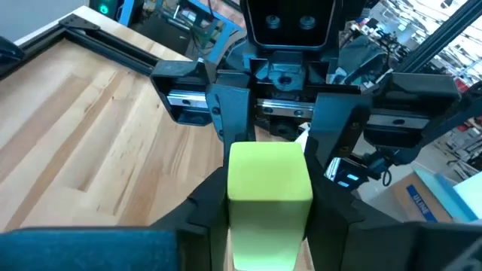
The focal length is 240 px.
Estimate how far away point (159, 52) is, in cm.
68.8
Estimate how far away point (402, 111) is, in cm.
14.9
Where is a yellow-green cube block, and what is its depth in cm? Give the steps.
Location: (269, 193)
Opposite edges: (229, 206), (309, 206)
Size in the image = 309 − 229 = 80 px
Real size ≈ 2.8 cm
Depth = focal length × real size / size in the image = 240 × 2.8 / 80 = 8.4 cm
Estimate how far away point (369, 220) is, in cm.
6.3
